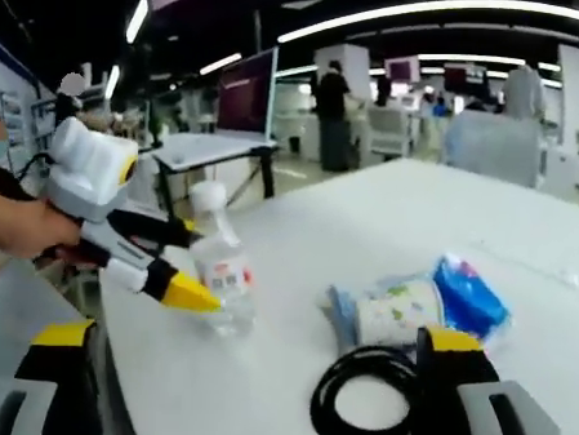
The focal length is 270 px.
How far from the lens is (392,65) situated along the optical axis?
116.54 inches

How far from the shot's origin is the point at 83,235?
0.167 metres

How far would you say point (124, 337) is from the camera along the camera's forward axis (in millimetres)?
274

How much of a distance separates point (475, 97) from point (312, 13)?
3.103 m

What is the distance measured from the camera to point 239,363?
0.843 feet

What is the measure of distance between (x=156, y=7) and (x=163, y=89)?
16.099ft

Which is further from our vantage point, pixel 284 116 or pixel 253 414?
pixel 284 116

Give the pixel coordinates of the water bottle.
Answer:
[219, 269]

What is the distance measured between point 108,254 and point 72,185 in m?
0.063

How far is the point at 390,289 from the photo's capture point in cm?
26.1

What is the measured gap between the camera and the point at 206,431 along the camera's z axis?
17.8 cm

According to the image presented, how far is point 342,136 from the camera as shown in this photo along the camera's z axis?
3.443 metres

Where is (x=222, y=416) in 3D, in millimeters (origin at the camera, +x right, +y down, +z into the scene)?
(-54, 182, 196)

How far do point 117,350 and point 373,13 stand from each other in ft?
15.511

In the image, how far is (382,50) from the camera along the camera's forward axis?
4.974 metres

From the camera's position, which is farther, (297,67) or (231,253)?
(297,67)

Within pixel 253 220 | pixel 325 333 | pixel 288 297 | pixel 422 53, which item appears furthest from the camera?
pixel 422 53

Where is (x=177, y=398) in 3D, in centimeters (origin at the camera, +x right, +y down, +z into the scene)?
(-10.2, 17.9, 20.8)
